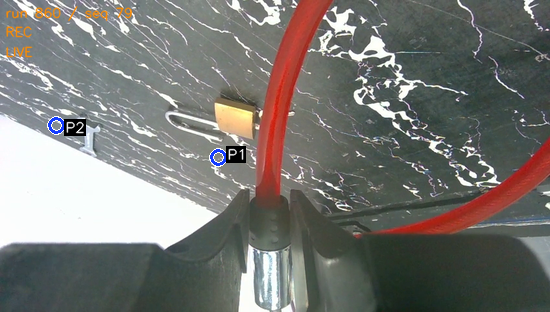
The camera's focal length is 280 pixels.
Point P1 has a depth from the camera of 454 mm.
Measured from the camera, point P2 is 522 mm away.
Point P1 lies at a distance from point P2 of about 332 mm.
